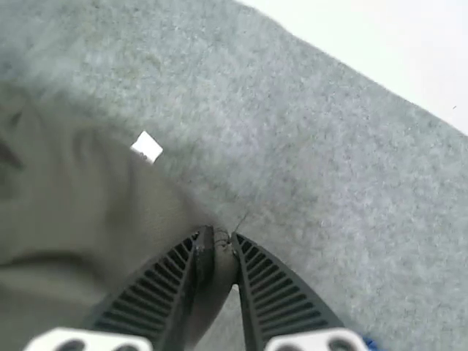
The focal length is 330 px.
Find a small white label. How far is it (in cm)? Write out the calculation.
Pixel: (147, 146)
Edges: (136, 139), (158, 156)
Span in the image = √((158 − 136)² + (156 − 139)²) = 28 px
Actual span ≈ 1.9 cm
Distance from the camera = focal length × actual span / span in the image = 330 × 1.9 / 28 = 22.4 cm
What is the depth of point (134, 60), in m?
0.240
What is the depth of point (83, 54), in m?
0.227
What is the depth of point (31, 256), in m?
0.179
